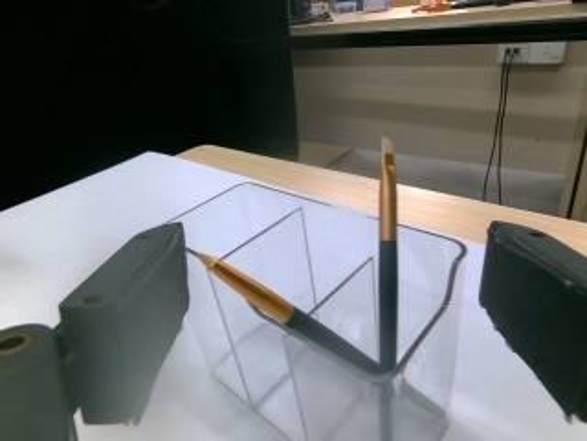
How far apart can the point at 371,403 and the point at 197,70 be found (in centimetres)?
145.4

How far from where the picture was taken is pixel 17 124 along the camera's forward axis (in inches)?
35.11

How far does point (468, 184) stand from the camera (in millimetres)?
1456

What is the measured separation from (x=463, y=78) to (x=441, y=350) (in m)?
1.339

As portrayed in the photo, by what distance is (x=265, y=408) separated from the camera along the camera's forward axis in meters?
0.197

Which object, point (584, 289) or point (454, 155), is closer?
point (584, 289)

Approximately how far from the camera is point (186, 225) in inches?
7.88

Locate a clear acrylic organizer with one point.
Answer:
[279,239]

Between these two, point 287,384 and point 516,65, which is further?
point 516,65

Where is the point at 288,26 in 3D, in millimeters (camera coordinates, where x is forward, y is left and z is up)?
(1262, 14, 616)

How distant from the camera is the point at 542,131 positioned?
1207mm

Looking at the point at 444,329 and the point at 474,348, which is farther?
the point at 474,348

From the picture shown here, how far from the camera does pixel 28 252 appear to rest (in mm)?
400

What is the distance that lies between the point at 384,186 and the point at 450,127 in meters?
1.372

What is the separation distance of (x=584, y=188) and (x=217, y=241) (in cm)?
137.4

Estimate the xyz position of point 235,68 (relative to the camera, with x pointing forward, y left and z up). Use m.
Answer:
(1.393, 0.201, 0.530)

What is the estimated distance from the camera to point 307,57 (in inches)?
64.66

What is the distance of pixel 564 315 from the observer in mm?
70
